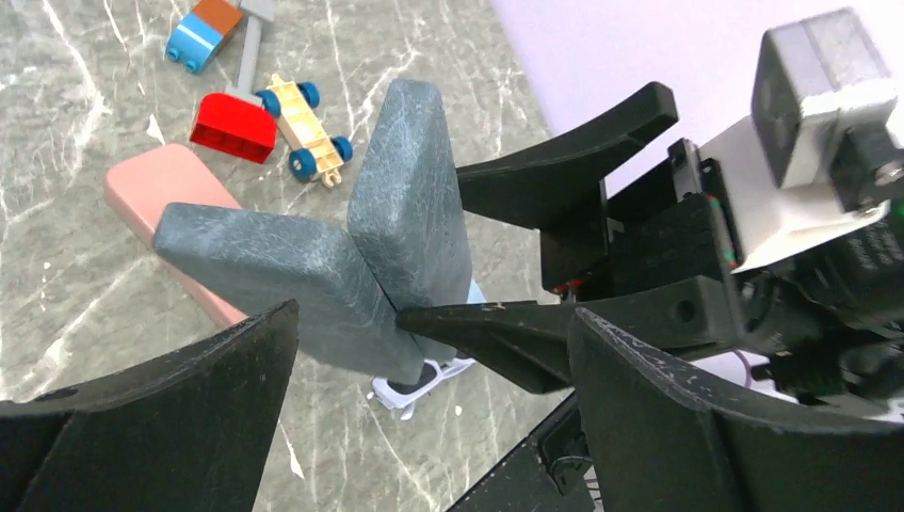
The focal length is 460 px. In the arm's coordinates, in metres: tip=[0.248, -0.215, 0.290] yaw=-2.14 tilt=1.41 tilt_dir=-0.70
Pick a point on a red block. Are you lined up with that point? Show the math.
Red block: at (233, 128)
Going straight down, the gripper lands at: (367, 341)
Gap right in the image ≈ -0.043 m
Gap up in the image ≈ 0.224 m
Image right, in the arm's axes = (cos(yaw), sin(yaw)) = (cos(-2.14), sin(-2.14)) = (-0.539, -0.842)
Image up, in the arm's axes = (-sin(yaw), cos(yaw)) = (0.842, -0.539)
Move = gap right × image right + gap up × image up = -0.043 × (-0.539, -0.842) + 0.224 × (0.842, -0.539) = (0.212, -0.085) m
New position = tip + move = (0.248, -0.215) + (0.212, -0.085) = (0.460, -0.300) m
Distance to move = √(0.212² + (-0.085)²) = 0.228 m
Lined up (within 0.02 m)? 0.228 ≥ 0.02, so no
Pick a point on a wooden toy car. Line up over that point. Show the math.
Wooden toy car: at (318, 155)
Going straight down, the gripper lands at: (367, 341)
Gap right in the image ≈ 0.037 m (as if seen from straight overhead; perspective puts the point's pixel left of the landing spot)
Gap up in the image ≈ 0.243 m
Image right, in the arm's axes = (cos(yaw), sin(yaw)) = (cos(-2.14), sin(-2.14)) = (-0.539, -0.842)
Image up, in the arm's axes = (-sin(yaw), cos(yaw)) = (0.842, -0.539)
Move = gap right × image right + gap up × image up = 0.037 × (-0.539, -0.842) + 0.243 × (0.842, -0.539) = (0.185, -0.162) m
New position = tip + move = (0.248, -0.215) + (0.185, -0.162) = (0.433, -0.377) m
Distance to move = √(0.185² + (-0.162)²) = 0.246 m
Lined up to begin with (within 0.02 m)? 0.246 ≥ 0.02, so no
